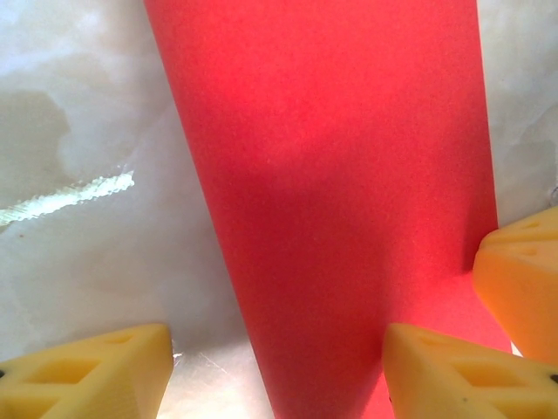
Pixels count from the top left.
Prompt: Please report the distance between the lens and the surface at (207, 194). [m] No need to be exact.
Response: 0.09 m

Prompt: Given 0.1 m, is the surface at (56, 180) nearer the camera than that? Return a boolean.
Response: true

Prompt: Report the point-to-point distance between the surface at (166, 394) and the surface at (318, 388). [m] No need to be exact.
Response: 0.05 m

